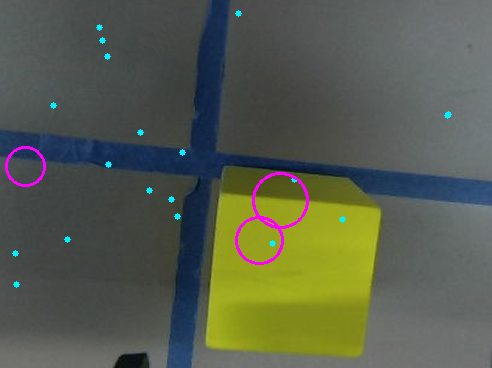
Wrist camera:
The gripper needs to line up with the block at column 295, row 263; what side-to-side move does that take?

0.006 metres left

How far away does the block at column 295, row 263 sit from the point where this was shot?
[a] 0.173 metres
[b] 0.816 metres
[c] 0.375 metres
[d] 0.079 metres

a

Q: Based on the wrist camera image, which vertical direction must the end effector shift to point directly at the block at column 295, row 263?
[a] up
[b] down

a

